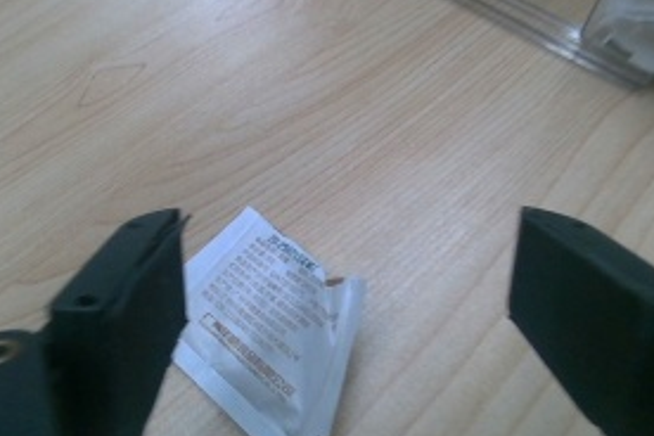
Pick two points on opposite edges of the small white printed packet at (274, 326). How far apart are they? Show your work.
Real size ≈ 4.9 cm
Endpoints: (221, 406), (316, 264)
Size in pixels = √((316 − 221)² + (406 − 264)²) = 171 px
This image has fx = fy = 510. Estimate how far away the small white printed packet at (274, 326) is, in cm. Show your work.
Depth = focal length × real size ÷ size in pixels = 510 × 4.9 ÷ 171 = 14.6 cm
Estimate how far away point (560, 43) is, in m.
0.198
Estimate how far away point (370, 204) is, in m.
0.168
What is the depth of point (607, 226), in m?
0.160
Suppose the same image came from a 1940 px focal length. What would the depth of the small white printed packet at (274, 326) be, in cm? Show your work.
Depth = focal length × real size ÷ size in pixels = 1940 × 4.9 ÷ 171 = 55.6 cm
